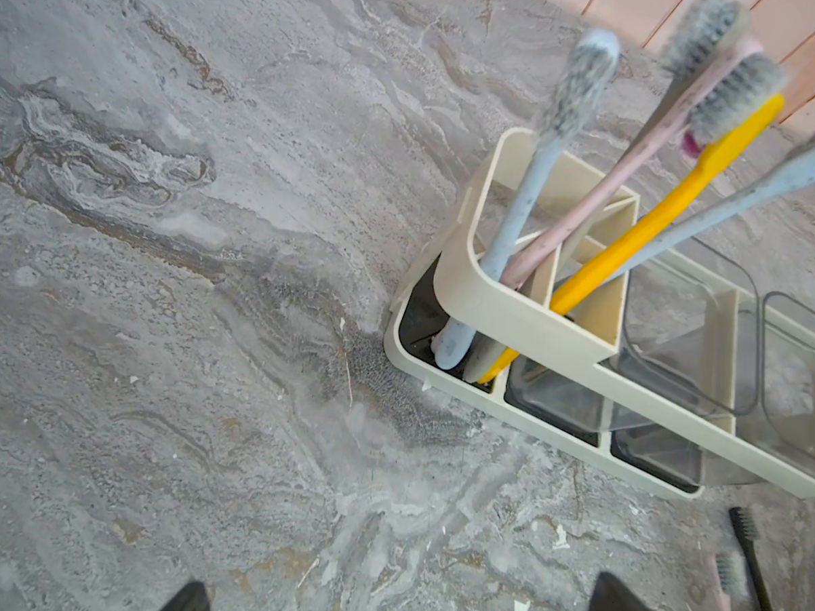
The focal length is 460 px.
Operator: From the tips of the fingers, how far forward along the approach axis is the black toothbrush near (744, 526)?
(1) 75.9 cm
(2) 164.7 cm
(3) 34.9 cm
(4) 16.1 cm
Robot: 4
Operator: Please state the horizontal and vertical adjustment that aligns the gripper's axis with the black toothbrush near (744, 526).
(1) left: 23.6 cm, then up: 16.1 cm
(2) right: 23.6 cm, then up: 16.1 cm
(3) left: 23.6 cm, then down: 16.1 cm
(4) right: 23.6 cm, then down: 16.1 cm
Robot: 4
